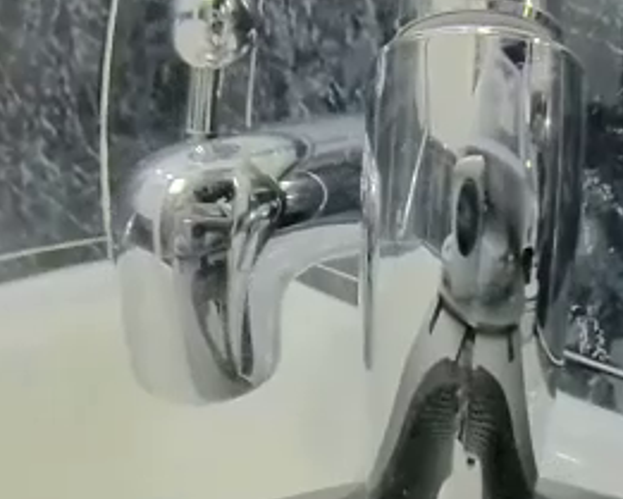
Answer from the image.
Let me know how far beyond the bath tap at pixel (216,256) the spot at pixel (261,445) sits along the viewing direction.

by 3.8in

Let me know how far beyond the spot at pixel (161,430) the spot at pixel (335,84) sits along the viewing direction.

by 2.2in

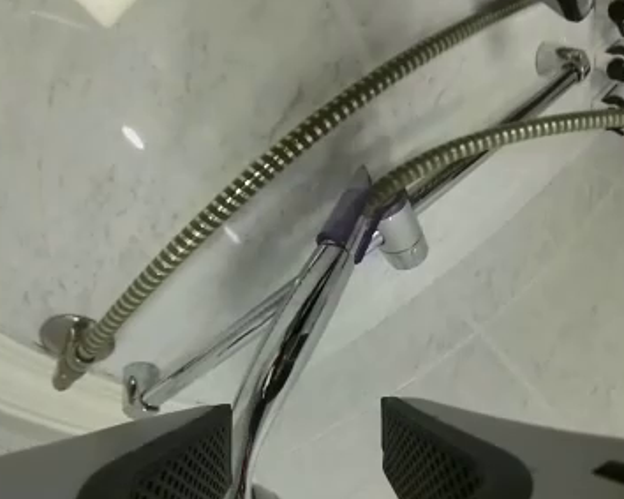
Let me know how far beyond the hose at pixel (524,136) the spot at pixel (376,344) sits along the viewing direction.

by 9.5in

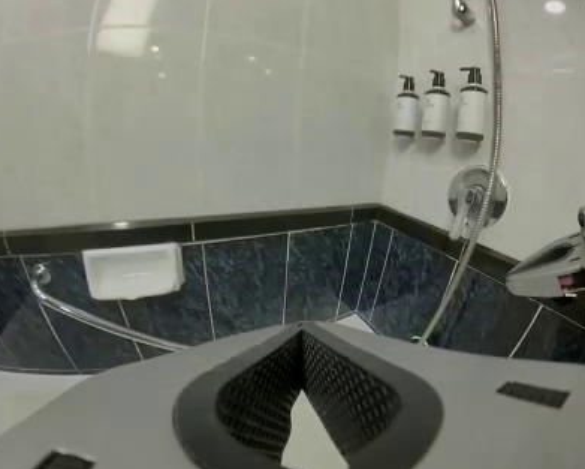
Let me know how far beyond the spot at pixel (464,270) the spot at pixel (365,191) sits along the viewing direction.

by 8.9in

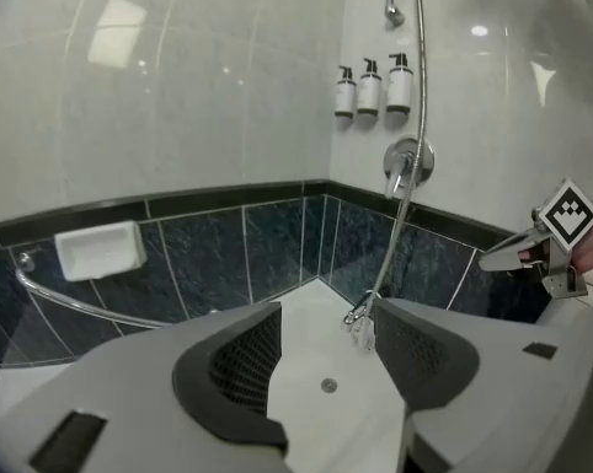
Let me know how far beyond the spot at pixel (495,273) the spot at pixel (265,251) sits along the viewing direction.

by 14.6in

